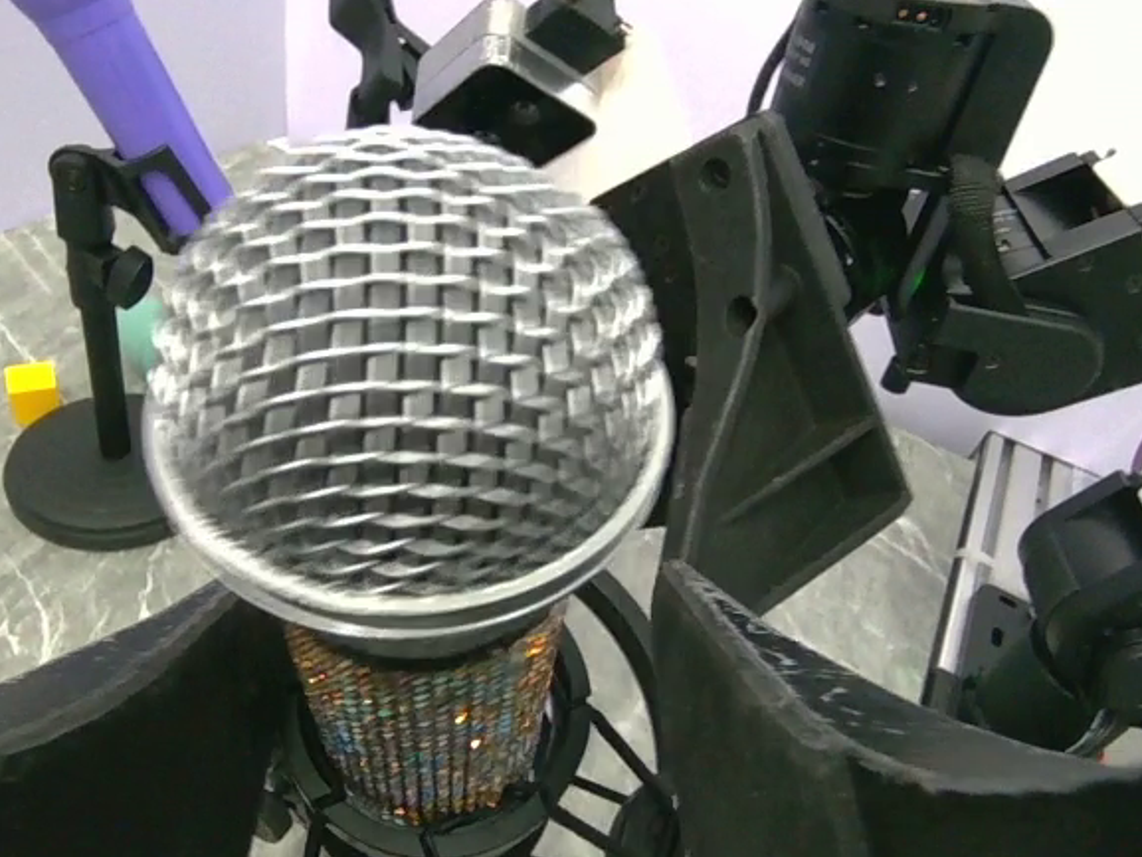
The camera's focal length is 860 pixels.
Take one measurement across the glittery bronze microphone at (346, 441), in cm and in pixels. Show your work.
Real span: about 4.9 cm
Edges: (158, 356), (607, 559)
Apparent span = sqrt((607 - 158)^2 + (559 - 356)^2) = 493 px
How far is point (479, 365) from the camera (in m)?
0.078
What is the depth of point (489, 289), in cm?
7.8
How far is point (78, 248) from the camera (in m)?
0.381
